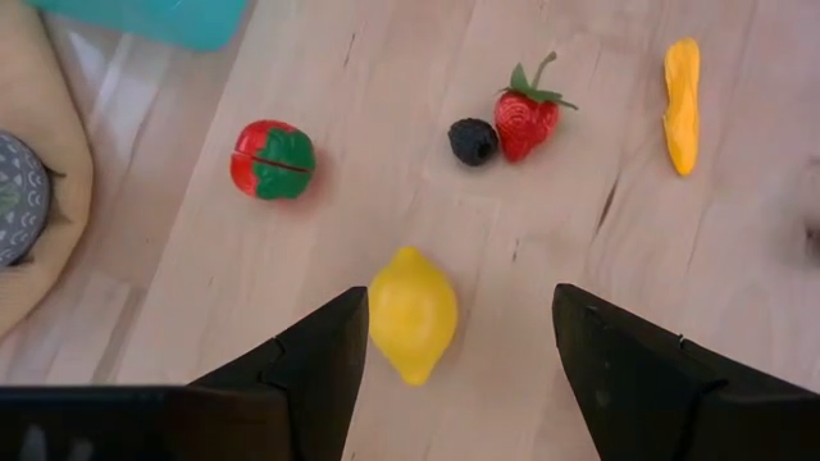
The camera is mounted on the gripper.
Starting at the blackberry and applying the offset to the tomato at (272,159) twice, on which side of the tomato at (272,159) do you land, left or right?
left
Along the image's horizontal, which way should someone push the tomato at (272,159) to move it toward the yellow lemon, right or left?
right
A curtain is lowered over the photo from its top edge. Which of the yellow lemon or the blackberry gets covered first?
the blackberry
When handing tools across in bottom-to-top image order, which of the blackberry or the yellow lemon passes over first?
the yellow lemon
